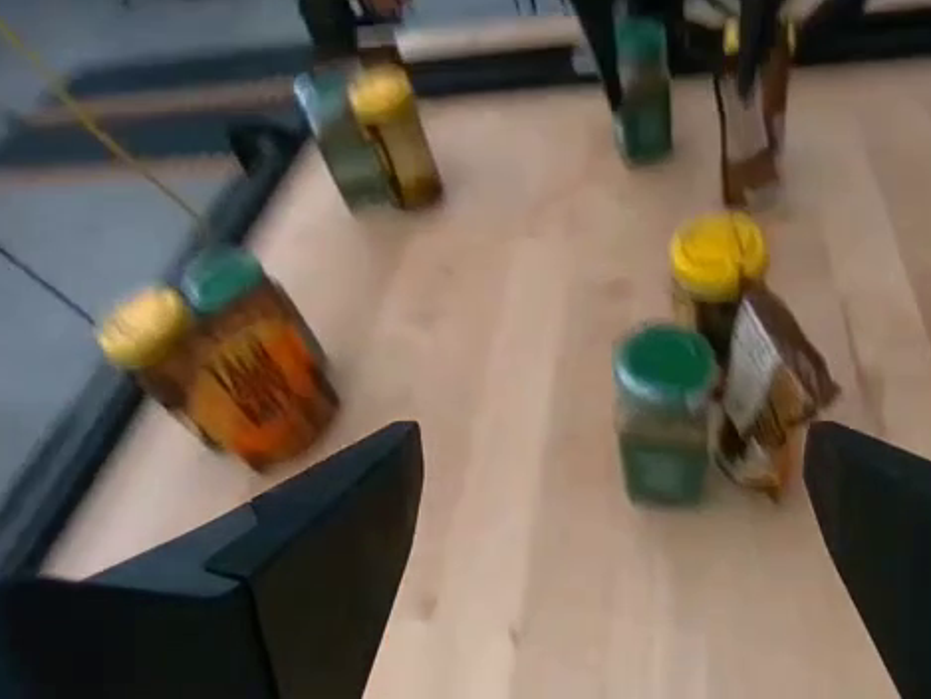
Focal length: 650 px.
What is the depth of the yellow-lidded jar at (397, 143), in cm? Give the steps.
Physical size: about 11.5 cm
Edge pixels: (370, 68), (420, 206)
Apparent size = sqrt((420 - 370)^2 + (206 - 68)^2) = 147 px
Distance = focal length * physical size / apparent size = 650 * 11.5 / 147 = 50.9 cm
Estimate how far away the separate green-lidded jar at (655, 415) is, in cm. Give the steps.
Physical size: about 4.0 cm
Edge pixels: (616, 415), (705, 415)
Apparent size = 705 - 616 = 89 px
Distance = focal length * physical size / apparent size = 650 * 4.0 / 89 = 29.2 cm
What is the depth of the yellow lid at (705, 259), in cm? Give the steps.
Physical size: about 4.6 cm
Edge pixels: (674, 268), (764, 245)
Apparent size = sqrt((764 - 674)^2 + (268 - 245)^2) = 93 px
Distance = focal length * physical size / apparent size = 650 * 4.6 / 93 = 32.2 cm
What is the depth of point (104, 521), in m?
0.402
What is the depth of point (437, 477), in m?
0.388
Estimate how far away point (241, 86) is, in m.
2.698
